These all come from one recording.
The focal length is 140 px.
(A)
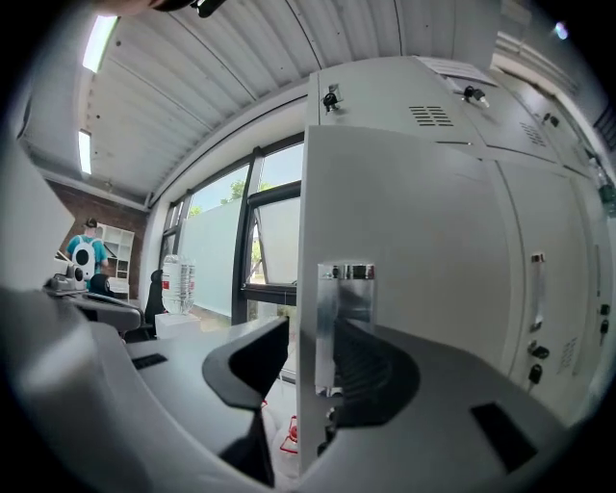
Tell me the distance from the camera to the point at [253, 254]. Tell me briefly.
Maybe 1.27 m.
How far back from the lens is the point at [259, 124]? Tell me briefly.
Estimated at 1.12 m.
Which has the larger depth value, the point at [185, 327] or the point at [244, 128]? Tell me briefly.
It would be the point at [244, 128].
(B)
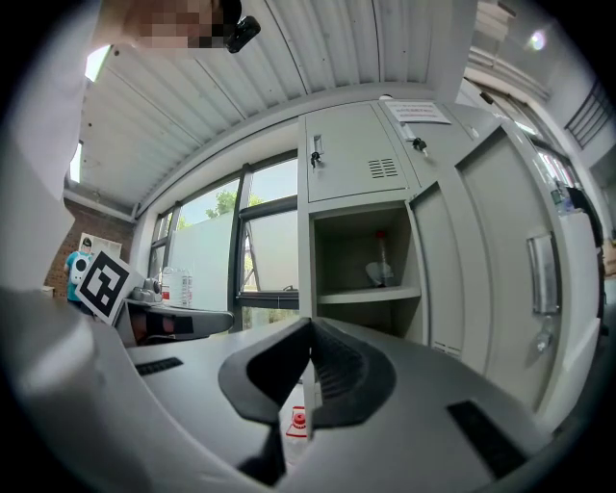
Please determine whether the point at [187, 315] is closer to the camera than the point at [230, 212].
yes
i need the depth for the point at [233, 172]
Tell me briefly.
1.64 m from the camera.
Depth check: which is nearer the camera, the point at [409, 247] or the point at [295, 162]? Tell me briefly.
The point at [409, 247] is closer to the camera.
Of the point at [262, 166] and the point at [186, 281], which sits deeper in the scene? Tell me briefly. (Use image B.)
The point at [262, 166] is further.
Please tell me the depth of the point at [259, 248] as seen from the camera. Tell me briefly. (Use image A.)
1.27 m or so.
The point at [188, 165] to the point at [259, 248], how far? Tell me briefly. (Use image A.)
~1.83 m
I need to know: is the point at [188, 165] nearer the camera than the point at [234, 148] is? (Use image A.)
no
